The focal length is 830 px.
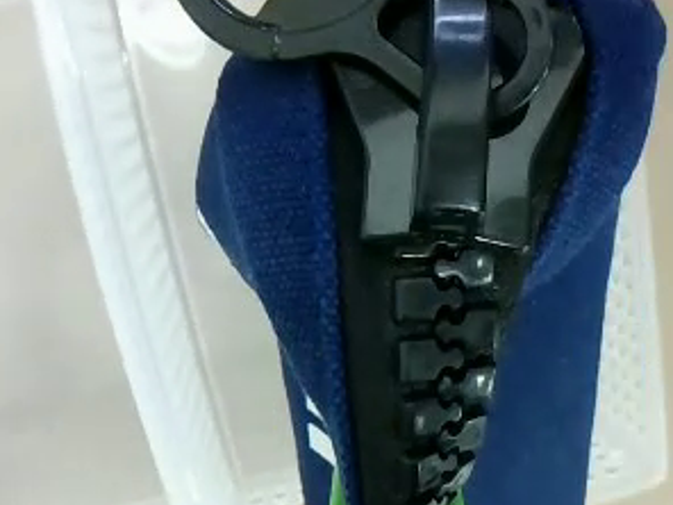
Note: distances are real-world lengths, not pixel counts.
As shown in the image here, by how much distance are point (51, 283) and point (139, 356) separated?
0.276ft

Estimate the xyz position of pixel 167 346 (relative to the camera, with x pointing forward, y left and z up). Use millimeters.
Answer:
(331, 70, -38)

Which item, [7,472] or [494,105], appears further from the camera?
[7,472]

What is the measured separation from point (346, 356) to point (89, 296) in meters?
0.299

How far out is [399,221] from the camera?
3.69 inches

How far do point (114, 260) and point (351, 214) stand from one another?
223 mm

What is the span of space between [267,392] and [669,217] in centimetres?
21.9

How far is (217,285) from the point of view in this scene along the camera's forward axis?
1.234 ft

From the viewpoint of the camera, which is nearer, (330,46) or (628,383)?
(330,46)

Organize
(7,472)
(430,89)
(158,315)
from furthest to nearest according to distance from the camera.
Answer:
(7,472) → (158,315) → (430,89)

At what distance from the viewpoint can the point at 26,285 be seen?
367 mm

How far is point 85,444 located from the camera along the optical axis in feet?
1.275

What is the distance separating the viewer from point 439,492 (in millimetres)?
102

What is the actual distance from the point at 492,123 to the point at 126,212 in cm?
24.7

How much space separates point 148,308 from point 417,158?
0.804ft

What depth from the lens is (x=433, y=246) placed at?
0.304 ft

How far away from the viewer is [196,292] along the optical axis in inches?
14.82

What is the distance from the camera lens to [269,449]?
1.303 ft

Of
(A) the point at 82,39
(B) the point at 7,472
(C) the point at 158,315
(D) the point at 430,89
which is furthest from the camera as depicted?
(B) the point at 7,472

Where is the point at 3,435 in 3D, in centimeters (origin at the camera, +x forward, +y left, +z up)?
(38.3, 16.7, -9.0)

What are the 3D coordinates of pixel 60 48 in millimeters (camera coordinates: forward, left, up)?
(280, 100, 73)

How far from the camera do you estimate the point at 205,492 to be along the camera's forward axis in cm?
34.9
